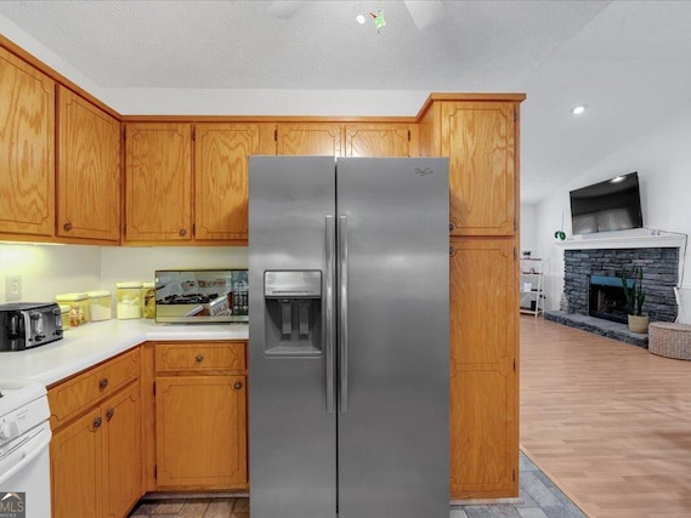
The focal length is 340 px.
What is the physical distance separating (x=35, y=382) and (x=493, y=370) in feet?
6.71

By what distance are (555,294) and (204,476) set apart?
311 inches

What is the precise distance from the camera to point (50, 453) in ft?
3.90

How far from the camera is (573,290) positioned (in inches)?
275

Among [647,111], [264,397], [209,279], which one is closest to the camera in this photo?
[264,397]

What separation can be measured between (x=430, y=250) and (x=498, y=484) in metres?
1.39

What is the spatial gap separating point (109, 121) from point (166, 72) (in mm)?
510

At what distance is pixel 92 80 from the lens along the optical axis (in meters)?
2.28

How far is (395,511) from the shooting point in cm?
166

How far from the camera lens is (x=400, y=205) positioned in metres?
1.68

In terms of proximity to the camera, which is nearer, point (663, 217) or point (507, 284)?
point (507, 284)

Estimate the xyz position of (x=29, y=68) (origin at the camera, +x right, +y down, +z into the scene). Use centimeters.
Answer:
(-143, -86, 148)

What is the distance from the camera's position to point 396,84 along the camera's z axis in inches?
95.0

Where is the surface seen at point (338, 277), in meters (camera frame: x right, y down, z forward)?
(-0.04, 0.09, 1.65)

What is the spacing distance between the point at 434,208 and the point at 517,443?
1.40 meters

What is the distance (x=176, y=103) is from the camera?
7.98 feet

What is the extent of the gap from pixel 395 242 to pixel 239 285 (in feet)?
3.51

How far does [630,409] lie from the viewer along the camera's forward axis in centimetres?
313

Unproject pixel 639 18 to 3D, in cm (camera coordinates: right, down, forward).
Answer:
(247, -202, 289)

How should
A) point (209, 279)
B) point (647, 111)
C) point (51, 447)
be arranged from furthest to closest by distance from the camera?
point (647, 111)
point (209, 279)
point (51, 447)

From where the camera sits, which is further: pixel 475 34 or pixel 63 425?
pixel 475 34

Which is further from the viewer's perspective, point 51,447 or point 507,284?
point 507,284

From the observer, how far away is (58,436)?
123cm
